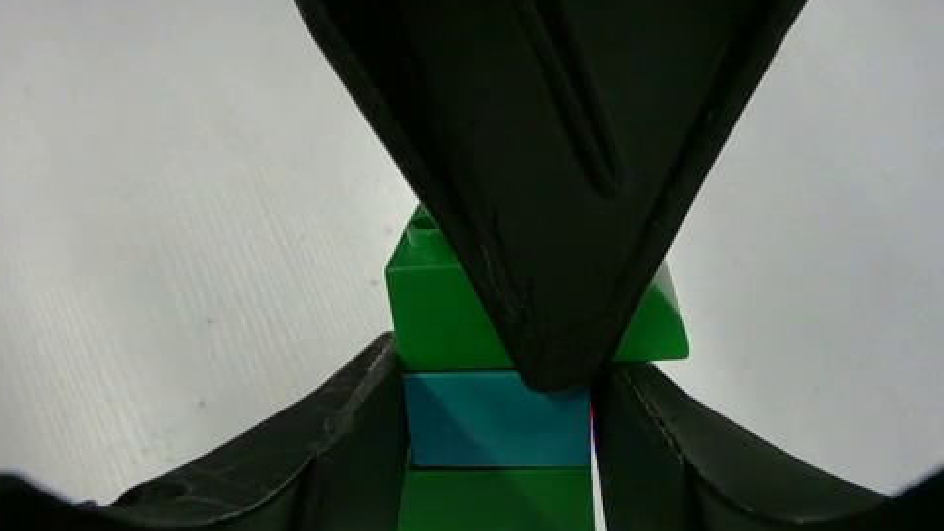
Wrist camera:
I need the distance between the fingertips and the green brick located at [455, 510].
a) 3 cm b) 2 cm
a)
